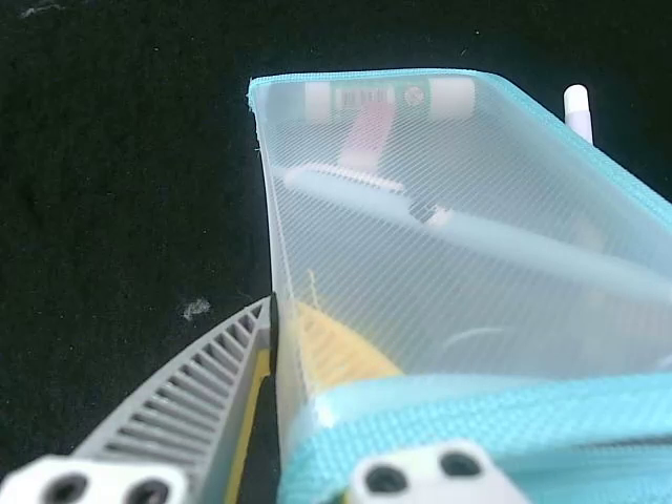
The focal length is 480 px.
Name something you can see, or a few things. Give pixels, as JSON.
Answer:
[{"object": "pouch", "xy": [441, 242]}]

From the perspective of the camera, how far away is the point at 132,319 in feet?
0.76

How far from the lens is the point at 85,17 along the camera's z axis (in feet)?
0.79

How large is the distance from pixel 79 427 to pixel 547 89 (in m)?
0.28

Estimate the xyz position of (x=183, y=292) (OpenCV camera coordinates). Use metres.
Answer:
(-0.068, 0.023, 0.232)

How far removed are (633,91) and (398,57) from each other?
120 mm

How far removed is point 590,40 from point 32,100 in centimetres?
28.3

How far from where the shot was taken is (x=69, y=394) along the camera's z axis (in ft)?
0.75

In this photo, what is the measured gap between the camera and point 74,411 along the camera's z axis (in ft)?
0.75

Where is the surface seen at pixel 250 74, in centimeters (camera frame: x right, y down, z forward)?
(-3.7, -8.6, 24.0)

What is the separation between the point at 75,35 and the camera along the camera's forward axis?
0.24 meters

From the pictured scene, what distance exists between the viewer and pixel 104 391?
9.00 inches

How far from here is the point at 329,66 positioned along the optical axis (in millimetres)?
243

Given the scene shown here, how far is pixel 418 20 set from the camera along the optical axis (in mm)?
243

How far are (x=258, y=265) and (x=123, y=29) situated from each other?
0.14m
